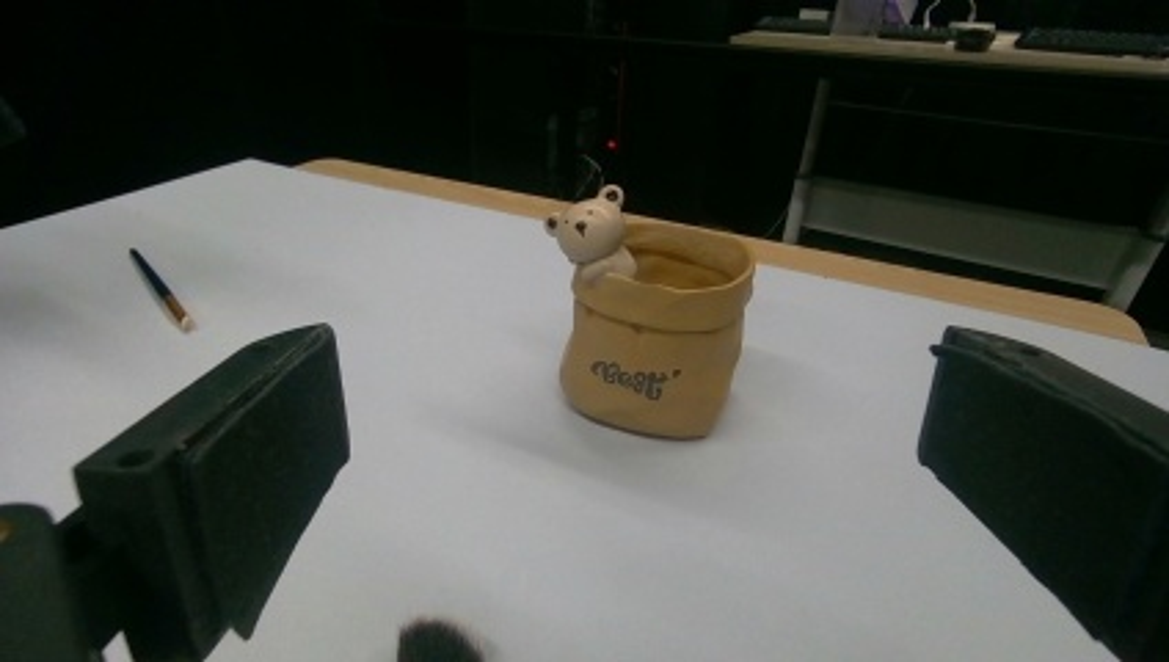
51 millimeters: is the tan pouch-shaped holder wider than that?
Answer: Yes.
